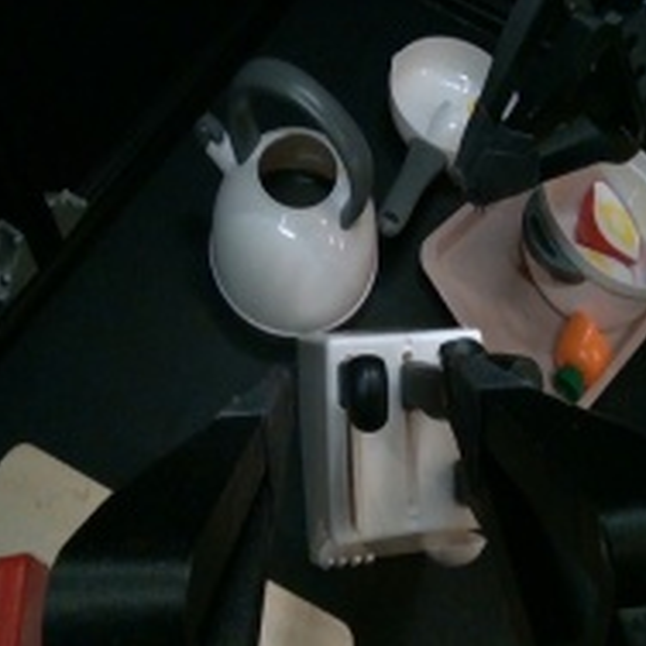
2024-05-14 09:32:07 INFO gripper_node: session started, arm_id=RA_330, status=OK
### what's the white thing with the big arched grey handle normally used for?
boiling water

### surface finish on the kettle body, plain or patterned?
plain, glossy white

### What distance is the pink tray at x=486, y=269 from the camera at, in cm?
43.8 centimetres

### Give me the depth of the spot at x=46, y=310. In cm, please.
39.5 centimetres

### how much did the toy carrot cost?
Can't tell the carrot's price from a photo.

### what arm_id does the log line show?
The arm_id in the log is RA_330.

